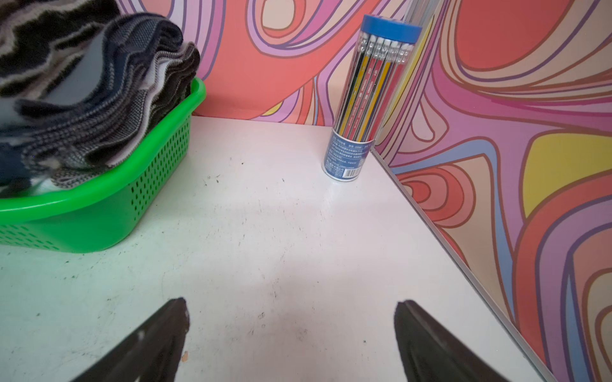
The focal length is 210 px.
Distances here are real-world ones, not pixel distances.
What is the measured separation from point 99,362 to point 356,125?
1.016 feet

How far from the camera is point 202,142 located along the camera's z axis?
366mm

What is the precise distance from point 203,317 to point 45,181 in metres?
0.142

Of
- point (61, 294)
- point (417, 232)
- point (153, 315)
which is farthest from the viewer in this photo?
point (417, 232)

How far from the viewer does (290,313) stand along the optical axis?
0.669ft

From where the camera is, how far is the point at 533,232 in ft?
0.836

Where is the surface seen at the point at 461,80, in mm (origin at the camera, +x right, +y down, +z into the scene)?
(258, -162, 335)

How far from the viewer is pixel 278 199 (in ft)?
1.009

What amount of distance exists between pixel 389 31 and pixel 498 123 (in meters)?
0.192

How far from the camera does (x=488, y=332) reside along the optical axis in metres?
0.232

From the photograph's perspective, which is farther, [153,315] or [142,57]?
[142,57]

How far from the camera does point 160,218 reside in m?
0.247

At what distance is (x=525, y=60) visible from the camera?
0.258 meters

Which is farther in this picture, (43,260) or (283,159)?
(283,159)

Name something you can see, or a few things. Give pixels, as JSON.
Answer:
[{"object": "clear pencil tube", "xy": [367, 99]}]

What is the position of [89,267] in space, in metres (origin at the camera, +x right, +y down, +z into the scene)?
(-0.190, 0.066, 0.197)

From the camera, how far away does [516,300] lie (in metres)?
0.271

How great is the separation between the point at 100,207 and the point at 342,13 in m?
0.476
